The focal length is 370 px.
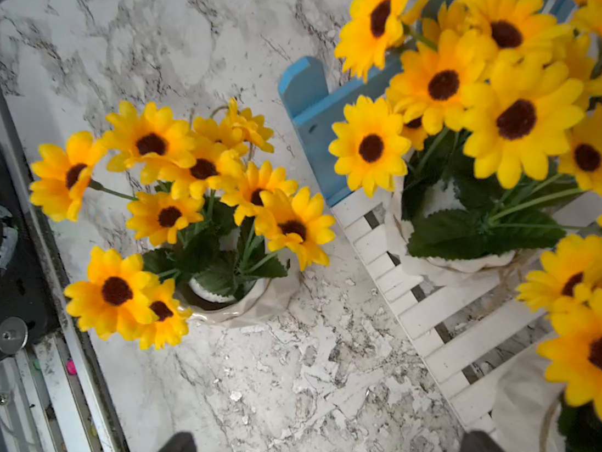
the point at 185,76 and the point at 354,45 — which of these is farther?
the point at 185,76

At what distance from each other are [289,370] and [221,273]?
10.1 cm

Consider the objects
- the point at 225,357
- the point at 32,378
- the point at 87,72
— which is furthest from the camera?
the point at 87,72

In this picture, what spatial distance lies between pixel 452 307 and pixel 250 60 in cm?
27.5

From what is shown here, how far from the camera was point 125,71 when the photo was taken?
0.39 metres

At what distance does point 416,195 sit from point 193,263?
139 millimetres

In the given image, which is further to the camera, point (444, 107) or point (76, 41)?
point (76, 41)

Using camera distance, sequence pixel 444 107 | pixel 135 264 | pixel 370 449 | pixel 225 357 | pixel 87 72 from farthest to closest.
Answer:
1. pixel 87 72
2. pixel 225 357
3. pixel 370 449
4. pixel 135 264
5. pixel 444 107

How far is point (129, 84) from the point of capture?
380 millimetres

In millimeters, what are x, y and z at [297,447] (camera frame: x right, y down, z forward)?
(-2, 160, 278)

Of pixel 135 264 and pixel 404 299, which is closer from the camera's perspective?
pixel 135 264

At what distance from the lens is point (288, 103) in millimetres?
166

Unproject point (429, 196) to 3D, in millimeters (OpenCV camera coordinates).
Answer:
(75, -15, 209)

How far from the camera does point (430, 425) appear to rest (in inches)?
10.37

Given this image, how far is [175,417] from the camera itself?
0.30m

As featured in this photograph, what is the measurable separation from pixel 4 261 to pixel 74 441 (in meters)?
0.16

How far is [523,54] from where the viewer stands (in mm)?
115

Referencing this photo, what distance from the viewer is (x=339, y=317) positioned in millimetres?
293

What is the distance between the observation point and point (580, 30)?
142 mm

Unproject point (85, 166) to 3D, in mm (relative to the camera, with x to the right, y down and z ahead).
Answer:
(-90, -23, 161)

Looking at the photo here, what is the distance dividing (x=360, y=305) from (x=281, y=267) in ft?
0.37

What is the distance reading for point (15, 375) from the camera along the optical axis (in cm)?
32.9

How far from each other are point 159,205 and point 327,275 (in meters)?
0.15
